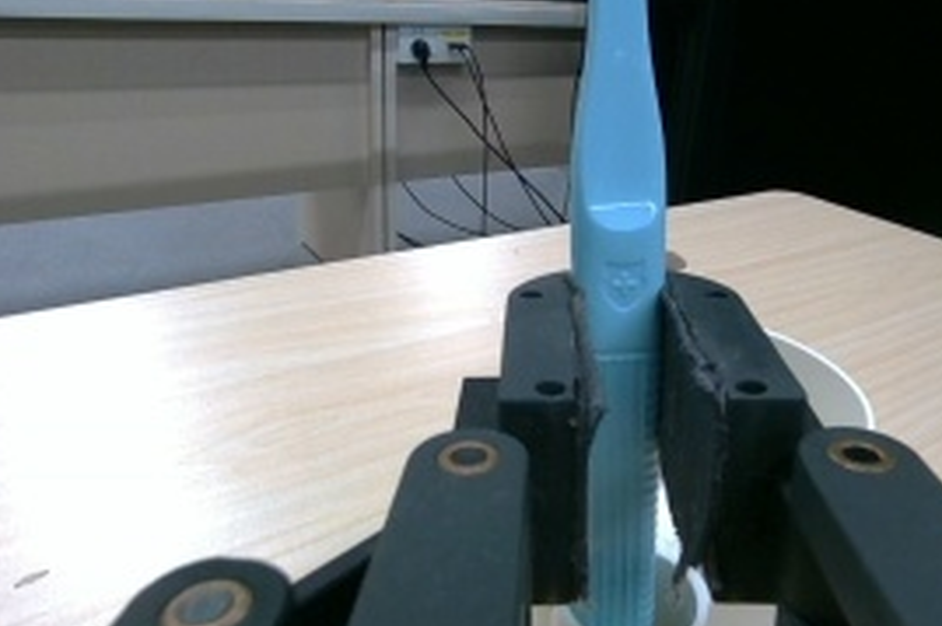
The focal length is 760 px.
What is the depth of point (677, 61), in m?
1.462
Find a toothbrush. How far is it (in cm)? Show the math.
Location: (614, 134)
Endpoints: (572, 255), (663, 255)
Size in the image = 663 − 572 = 91 px
Real size ≈ 1.2 cm
Depth = focal length × real size ÷ size in the image = 760 × 1.2 ÷ 91 = 10.0 cm
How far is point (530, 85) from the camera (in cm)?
183.0
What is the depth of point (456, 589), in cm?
5.4
